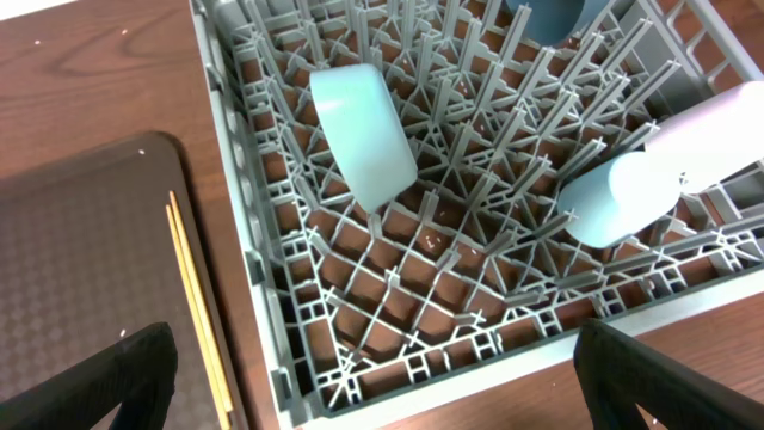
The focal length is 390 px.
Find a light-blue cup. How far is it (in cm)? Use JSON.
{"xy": [359, 120], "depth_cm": 25.2}
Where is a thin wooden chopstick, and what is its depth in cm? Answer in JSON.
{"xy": [168, 209], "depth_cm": 42.6}
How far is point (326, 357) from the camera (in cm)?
37.8
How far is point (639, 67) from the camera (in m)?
0.450
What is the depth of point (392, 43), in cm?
47.0
